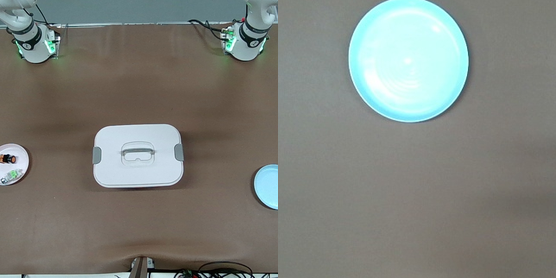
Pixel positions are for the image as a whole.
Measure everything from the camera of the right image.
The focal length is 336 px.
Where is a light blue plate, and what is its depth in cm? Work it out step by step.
Position in the image: (408, 59)
Edge pixels: (348, 59), (468, 59)
Apparent size = 468 - 348 = 120 px
Physical size: about 18.5 cm
Depth = focal length * physical size / apparent size = 336 * 18.5 / 120 = 51.8 cm
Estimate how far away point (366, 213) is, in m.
0.58
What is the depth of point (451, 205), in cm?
57.9
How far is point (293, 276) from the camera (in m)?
0.60
